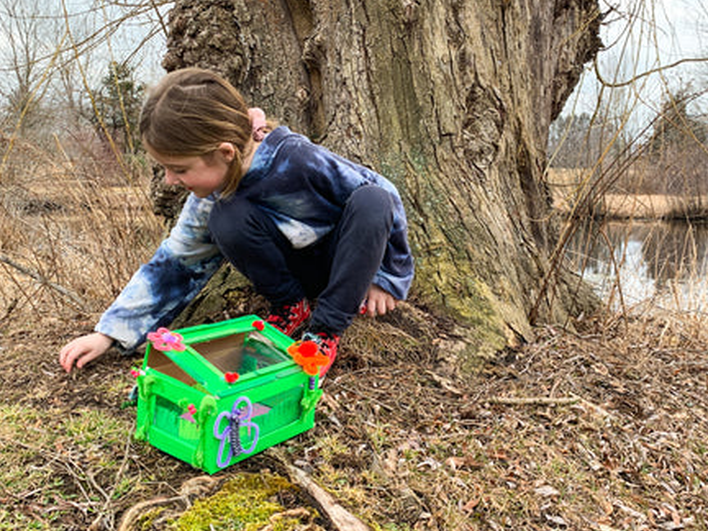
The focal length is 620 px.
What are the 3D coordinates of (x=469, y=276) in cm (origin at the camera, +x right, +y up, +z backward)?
(51, -5, -271)

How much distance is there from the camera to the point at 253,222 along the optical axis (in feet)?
7.28

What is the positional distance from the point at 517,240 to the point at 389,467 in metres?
1.63

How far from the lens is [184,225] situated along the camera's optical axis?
7.99ft

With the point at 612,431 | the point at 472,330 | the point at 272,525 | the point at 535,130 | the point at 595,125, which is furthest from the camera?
the point at 535,130

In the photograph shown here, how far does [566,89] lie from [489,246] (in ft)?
6.40

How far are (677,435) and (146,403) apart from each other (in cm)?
184

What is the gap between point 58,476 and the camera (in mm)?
1745

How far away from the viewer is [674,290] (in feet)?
14.0

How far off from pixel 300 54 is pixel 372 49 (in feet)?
1.17

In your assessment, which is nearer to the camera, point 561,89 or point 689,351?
point 689,351

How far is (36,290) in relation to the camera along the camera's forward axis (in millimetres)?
3480

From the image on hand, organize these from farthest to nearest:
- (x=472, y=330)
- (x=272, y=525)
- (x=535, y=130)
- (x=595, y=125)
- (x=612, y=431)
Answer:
(x=535, y=130)
(x=595, y=125)
(x=472, y=330)
(x=612, y=431)
(x=272, y=525)

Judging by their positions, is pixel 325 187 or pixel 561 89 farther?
pixel 561 89

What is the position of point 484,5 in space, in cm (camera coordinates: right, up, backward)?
(63, 125, -299)

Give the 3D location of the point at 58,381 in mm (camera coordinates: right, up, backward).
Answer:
(-1082, -424, -2311)

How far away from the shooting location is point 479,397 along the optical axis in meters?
2.30

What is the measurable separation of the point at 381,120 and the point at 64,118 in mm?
2795

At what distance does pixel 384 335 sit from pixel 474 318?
41cm

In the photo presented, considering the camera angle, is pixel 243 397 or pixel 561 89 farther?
pixel 561 89

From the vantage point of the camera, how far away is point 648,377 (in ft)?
8.70

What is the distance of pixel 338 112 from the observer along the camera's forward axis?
2.80 m

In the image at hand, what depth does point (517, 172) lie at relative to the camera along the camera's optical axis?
129 inches
